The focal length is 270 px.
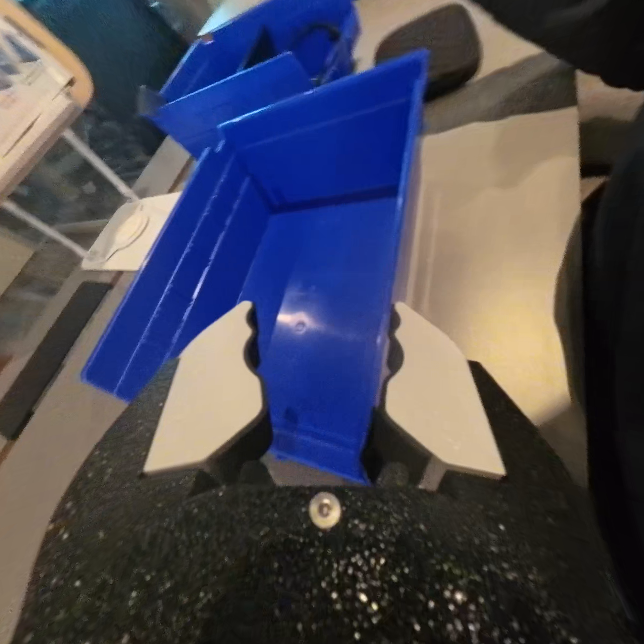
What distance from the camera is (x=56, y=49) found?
386 mm

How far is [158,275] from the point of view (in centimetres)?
24.2

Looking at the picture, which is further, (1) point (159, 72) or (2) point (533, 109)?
(1) point (159, 72)

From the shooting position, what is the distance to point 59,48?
1.273ft

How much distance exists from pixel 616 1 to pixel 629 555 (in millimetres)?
347

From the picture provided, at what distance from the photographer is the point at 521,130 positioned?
0.262 metres

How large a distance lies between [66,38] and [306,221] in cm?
123.1

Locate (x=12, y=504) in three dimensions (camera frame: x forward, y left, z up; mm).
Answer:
(312, 358, -211)

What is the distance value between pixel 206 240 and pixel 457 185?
10.10 inches

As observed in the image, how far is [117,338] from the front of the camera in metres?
0.218

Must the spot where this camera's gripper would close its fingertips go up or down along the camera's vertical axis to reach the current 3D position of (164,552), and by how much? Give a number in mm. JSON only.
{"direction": "down", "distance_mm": 47}

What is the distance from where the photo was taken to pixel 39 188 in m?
2.883

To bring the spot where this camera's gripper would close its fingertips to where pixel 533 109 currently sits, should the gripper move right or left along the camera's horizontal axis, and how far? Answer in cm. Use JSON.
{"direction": "right", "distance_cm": 20.8}

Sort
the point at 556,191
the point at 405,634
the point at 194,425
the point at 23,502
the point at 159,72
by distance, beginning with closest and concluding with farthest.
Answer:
the point at 405,634 → the point at 194,425 → the point at 556,191 → the point at 23,502 → the point at 159,72

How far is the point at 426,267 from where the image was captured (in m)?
0.241

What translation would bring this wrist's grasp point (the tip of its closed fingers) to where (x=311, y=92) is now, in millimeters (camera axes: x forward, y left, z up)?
(93, 10, 193)

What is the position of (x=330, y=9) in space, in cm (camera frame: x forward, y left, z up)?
(40.8, -1.3, 47.2)

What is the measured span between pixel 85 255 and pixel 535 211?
62.5 cm

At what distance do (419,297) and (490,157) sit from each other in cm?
16.4

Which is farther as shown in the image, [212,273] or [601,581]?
[212,273]

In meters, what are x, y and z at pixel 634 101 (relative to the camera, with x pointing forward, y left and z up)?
(0.245, -0.283, 0.199)

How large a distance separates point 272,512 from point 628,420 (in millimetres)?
191

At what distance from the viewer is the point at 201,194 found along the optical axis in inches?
10.63

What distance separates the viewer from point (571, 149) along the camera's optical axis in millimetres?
234

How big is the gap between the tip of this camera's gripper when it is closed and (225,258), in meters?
0.198

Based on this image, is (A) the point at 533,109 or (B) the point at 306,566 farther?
(A) the point at 533,109

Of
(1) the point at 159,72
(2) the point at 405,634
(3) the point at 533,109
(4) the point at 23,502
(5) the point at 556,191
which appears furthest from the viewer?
(1) the point at 159,72
